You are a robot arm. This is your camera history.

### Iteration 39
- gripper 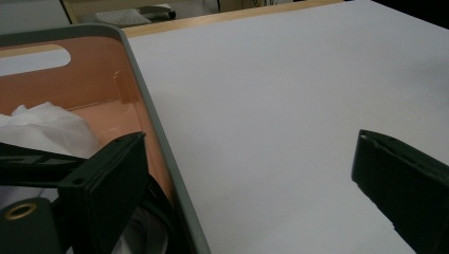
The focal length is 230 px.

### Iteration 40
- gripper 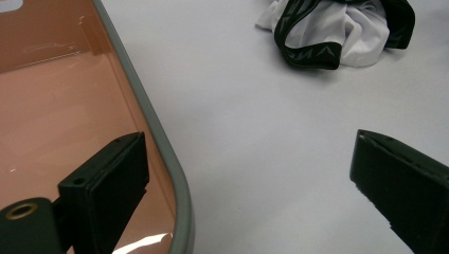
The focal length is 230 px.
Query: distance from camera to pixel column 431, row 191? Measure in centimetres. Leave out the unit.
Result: 6
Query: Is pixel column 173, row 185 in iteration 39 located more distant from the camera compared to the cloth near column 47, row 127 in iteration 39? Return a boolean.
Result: false
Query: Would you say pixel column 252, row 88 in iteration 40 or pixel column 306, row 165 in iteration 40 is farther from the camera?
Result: pixel column 252, row 88 in iteration 40
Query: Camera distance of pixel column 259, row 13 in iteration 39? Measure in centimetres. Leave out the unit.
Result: 54
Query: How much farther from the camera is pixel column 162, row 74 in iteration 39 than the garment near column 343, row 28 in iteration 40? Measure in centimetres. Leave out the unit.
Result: 8
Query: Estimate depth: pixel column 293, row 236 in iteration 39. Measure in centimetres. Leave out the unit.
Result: 17
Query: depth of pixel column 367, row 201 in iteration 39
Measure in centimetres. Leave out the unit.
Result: 19
